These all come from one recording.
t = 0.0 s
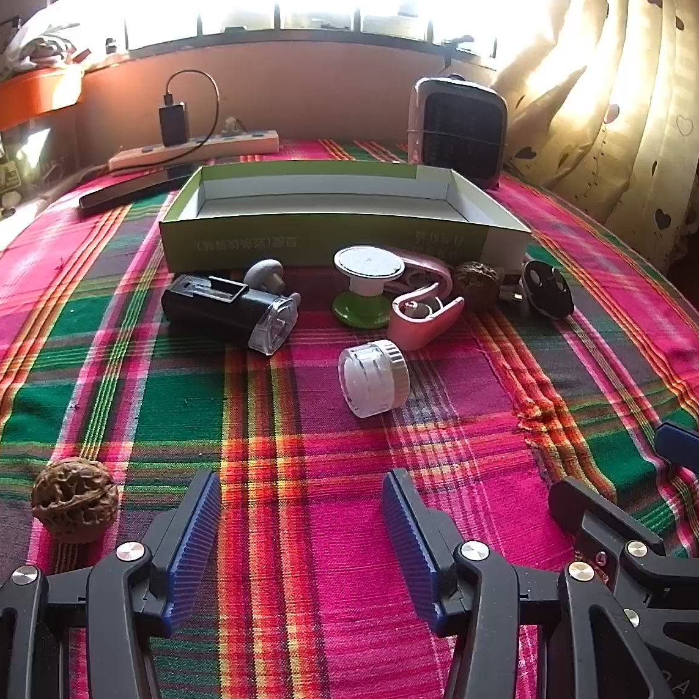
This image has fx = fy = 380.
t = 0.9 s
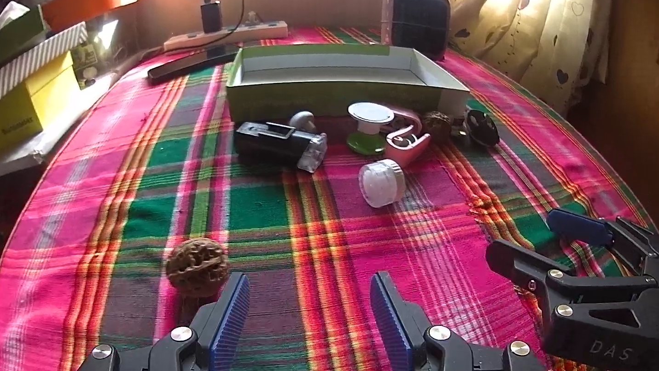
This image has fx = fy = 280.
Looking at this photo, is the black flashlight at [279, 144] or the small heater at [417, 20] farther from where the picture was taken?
small heater
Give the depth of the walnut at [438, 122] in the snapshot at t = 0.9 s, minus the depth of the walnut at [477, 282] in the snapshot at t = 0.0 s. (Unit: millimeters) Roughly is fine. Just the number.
34
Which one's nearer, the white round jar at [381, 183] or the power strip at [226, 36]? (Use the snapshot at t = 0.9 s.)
white round jar
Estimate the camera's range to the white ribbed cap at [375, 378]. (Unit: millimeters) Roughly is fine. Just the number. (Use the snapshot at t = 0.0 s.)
131
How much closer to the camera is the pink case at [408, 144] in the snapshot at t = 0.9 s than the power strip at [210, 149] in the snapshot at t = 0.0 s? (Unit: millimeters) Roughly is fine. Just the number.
243
